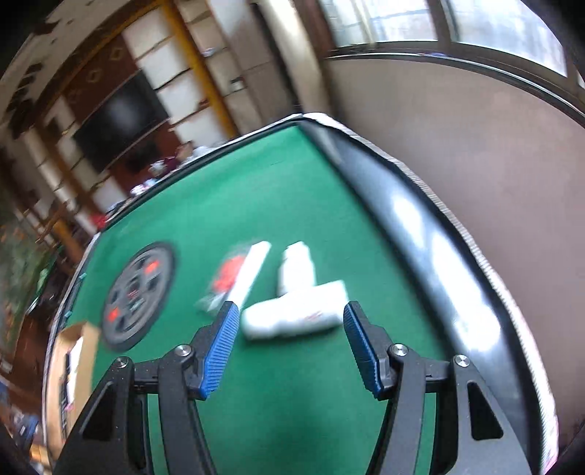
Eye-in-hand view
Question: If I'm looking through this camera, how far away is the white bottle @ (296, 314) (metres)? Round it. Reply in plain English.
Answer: The white bottle @ (296, 314) sits about 0.17 m away.

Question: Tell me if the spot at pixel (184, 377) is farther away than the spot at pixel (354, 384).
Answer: No

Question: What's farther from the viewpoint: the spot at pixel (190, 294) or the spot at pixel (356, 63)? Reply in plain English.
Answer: The spot at pixel (356, 63), by depth.

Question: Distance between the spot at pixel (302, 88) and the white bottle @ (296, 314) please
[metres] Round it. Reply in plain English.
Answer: Around 1.99 m, point to point.

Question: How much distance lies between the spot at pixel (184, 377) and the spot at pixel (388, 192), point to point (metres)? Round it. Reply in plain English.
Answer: About 0.27 m.

